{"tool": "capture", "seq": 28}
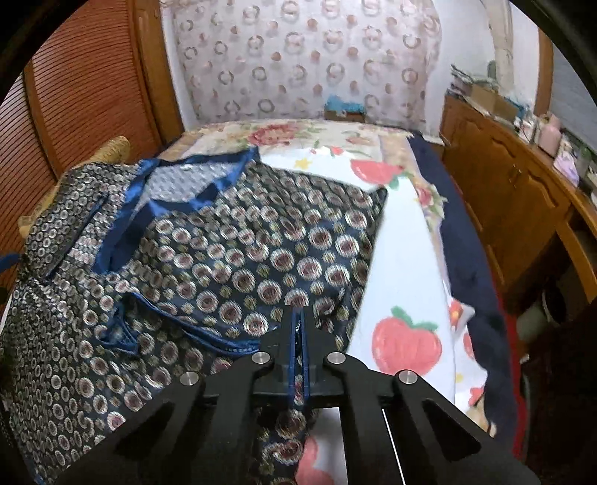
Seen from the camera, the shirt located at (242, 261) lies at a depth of 17.1 centimeters.
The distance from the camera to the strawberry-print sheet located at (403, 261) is 18.9 centimeters.
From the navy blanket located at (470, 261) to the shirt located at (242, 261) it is 59.7 centimeters.
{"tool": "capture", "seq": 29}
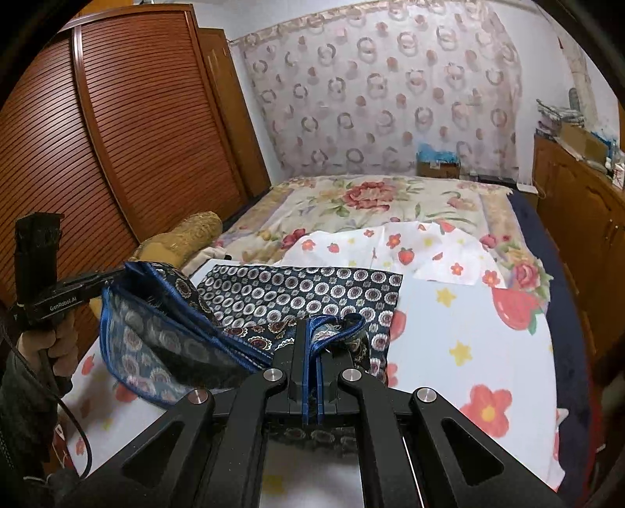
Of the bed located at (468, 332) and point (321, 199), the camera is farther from point (321, 199).
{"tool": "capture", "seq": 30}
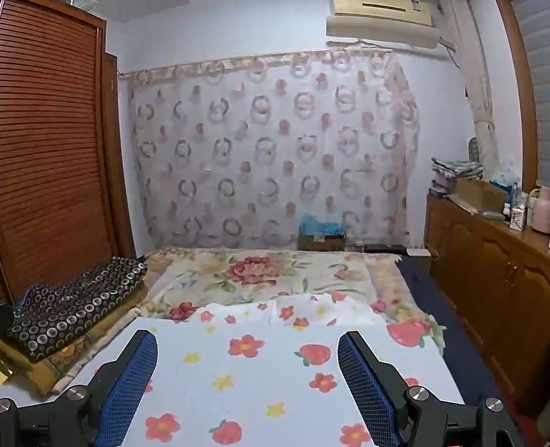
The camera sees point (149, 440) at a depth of 23.4 centimeters.
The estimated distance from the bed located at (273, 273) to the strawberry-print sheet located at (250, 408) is 103.1 centimeters.
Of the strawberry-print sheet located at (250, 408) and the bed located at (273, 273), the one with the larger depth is the bed.
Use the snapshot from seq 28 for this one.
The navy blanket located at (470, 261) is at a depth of 49.9 centimeters.
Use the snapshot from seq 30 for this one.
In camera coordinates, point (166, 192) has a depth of 234.7 centimeters.
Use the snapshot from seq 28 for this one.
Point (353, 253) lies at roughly 16.8 centimeters from the camera.
